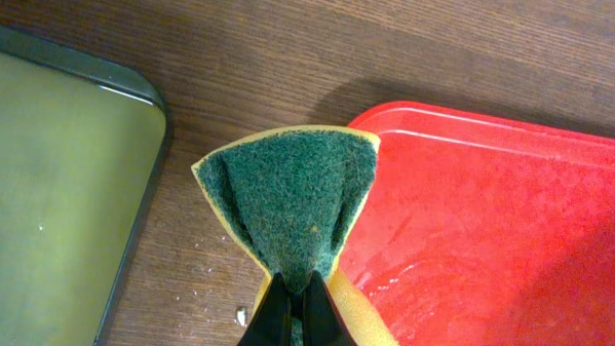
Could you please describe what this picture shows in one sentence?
A dark gripper is pinching a green and yellow sponge-like piece between a green tray-like object on the left and a red one on the right.
What's the distance to the point at (600, 239) from the camera position in cm? A rough figure will do. Answer in a sentence.
That's 23 cm.
what depth is the point at (452, 40) at
In cm, please. A rough figure will do. Answer in a sentence.
It's 22 cm away.
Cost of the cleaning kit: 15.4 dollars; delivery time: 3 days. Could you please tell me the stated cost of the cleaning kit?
15.4 dollars
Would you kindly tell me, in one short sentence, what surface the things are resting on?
They are on a brown wooden surface.
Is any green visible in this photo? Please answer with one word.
Yes
What's the depth to the yellow-and-green sponge at (291, 196) in cm? A rough figure will do. Tell me briefly.
Estimated at 9 cm.
